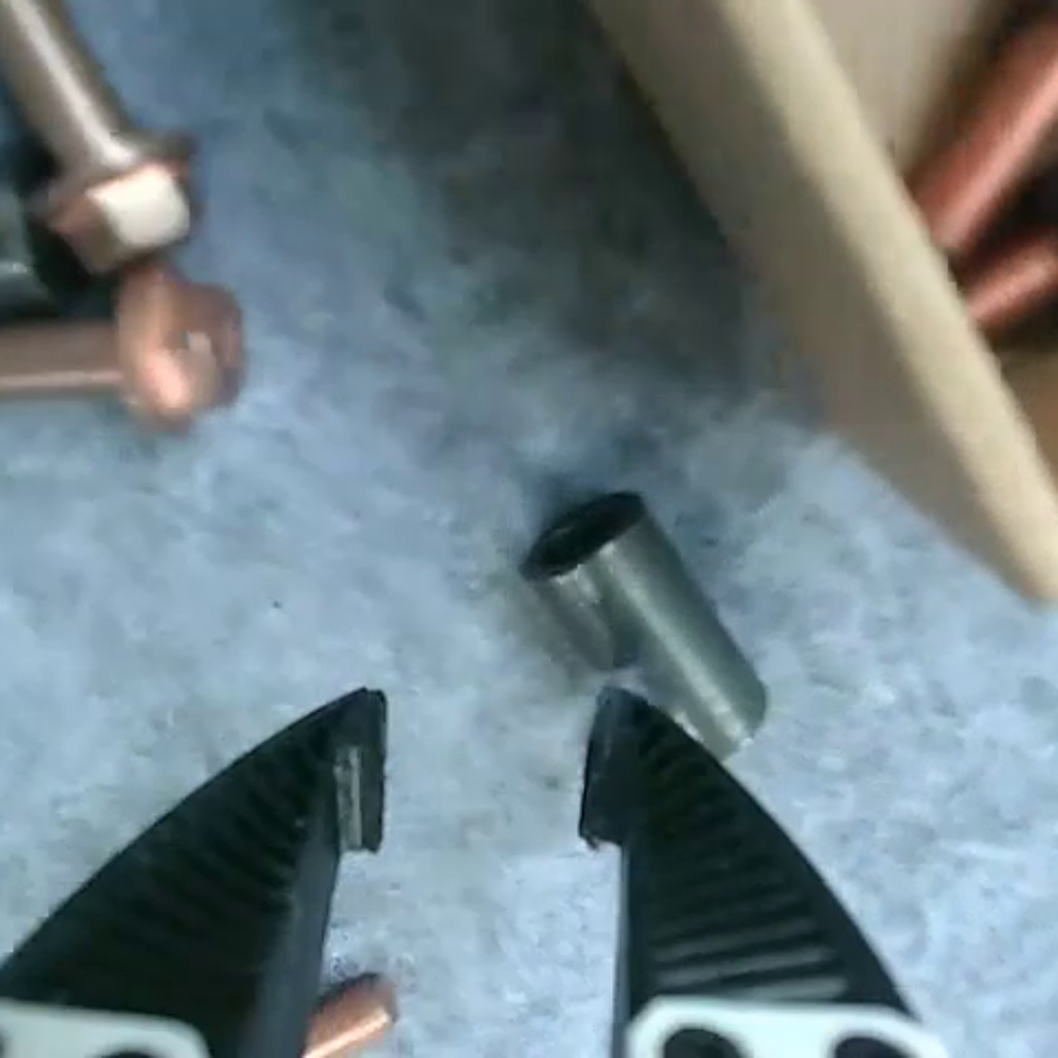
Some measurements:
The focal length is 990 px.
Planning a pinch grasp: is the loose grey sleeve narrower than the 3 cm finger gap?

yes

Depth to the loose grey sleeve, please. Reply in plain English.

The estimated depth of the loose grey sleeve from the camera is 12.3 cm.

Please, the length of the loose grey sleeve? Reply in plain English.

The estimate for the length of the loose grey sleeve is 3.8 cm.

